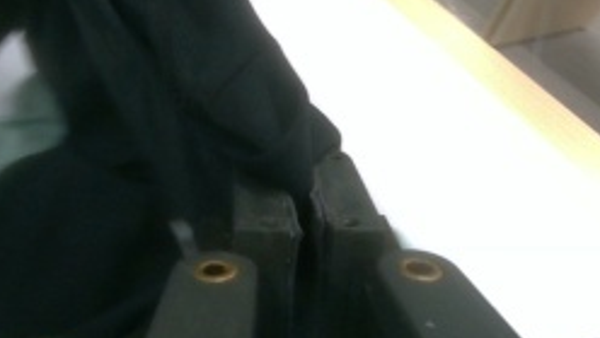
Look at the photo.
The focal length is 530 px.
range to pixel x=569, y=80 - 190.9 cm
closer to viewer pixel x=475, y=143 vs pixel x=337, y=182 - pixel x=337, y=182
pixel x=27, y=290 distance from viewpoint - 23.4 cm
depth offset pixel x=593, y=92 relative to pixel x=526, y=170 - 147.5 cm
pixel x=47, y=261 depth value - 24.2 cm
